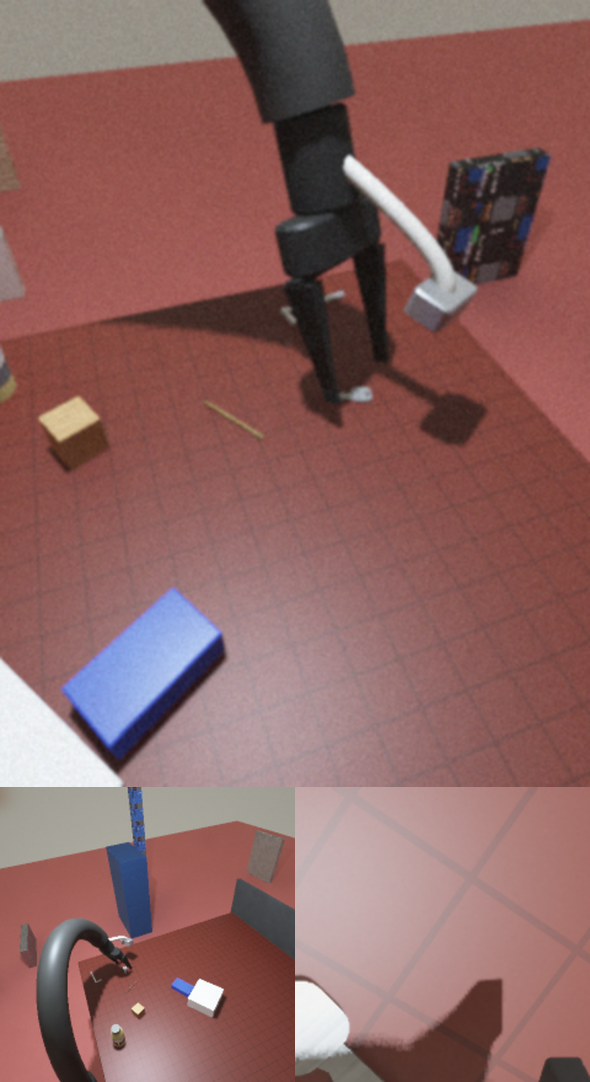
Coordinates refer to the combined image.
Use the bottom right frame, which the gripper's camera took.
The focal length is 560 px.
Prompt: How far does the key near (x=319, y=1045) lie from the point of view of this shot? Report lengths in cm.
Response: I'd say 11.5 centimetres.

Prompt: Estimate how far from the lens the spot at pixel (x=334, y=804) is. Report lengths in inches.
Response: 4.2 inches.

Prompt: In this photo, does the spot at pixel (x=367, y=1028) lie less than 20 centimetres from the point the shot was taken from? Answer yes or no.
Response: Yes

